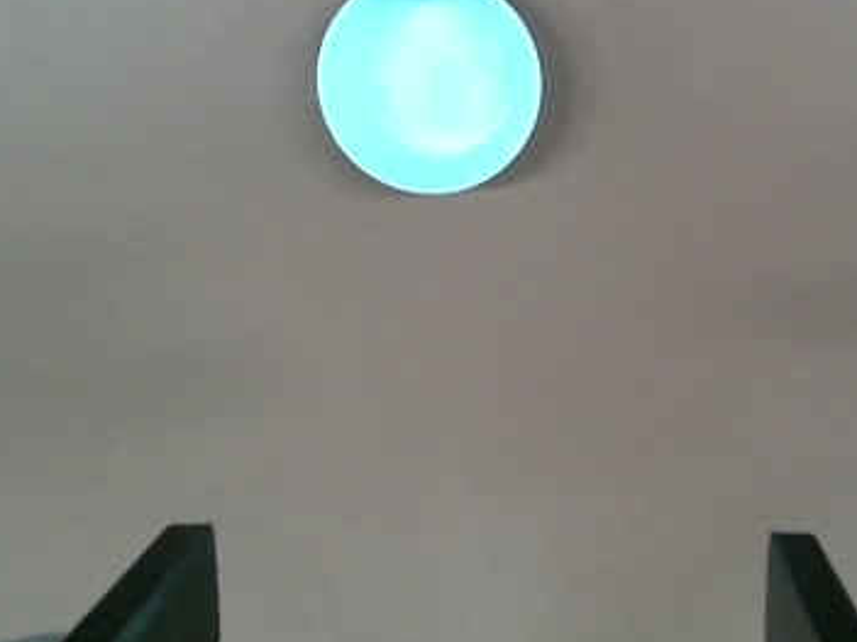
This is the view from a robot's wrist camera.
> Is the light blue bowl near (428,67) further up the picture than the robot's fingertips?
yes
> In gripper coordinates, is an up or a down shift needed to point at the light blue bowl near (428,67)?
up
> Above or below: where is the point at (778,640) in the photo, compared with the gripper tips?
below
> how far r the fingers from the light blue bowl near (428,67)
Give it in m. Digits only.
0.409
